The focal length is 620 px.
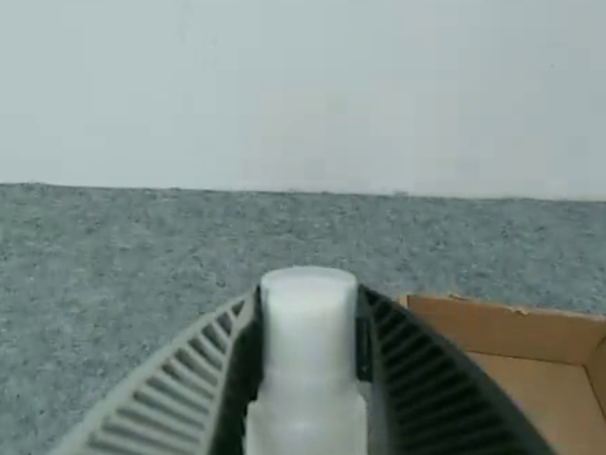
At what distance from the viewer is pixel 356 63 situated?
0.466 metres

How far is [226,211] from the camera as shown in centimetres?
50.1

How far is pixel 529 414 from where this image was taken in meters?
0.390

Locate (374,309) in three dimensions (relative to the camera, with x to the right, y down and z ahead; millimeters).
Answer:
(14, 16, 121)

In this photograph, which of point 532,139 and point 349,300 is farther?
point 532,139

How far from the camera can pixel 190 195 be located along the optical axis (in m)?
0.510

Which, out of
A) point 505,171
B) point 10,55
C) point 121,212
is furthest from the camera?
point 505,171

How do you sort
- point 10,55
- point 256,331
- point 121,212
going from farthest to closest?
1. point 121,212
2. point 10,55
3. point 256,331

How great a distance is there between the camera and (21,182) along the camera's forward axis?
501 millimetres

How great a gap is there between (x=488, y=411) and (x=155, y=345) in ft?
1.091

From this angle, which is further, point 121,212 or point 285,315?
point 121,212

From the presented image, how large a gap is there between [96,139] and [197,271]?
133mm

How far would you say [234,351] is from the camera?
0.108m

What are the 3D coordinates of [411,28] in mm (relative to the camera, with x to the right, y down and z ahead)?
(80, -147, 450)

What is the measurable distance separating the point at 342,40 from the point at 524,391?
0.903ft

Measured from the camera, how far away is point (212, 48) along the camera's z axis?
1.458 feet

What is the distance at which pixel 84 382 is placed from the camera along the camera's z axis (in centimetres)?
37.3

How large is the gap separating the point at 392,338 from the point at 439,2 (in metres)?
0.384

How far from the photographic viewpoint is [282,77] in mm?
467

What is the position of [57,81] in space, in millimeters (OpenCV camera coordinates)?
(-173, -103, 449)

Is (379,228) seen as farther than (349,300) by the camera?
Yes

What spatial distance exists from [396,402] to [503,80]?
447mm

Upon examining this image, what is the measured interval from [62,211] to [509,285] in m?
0.346
